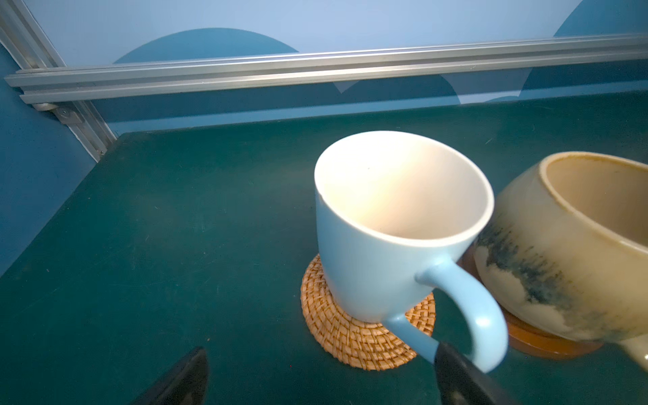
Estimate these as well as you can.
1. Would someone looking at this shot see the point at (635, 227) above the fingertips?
yes
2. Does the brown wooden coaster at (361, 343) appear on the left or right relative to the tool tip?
right
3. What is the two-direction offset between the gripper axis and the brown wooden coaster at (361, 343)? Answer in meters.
0.03 m right / 0.05 m down
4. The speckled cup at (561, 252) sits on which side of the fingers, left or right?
right
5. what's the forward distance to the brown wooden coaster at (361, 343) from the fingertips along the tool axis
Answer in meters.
around 0.04 m
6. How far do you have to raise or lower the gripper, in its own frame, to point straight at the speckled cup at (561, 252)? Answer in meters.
0.03 m up
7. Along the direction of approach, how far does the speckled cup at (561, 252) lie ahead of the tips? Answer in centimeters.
around 3 cm
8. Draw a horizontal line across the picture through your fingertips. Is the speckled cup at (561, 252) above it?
yes
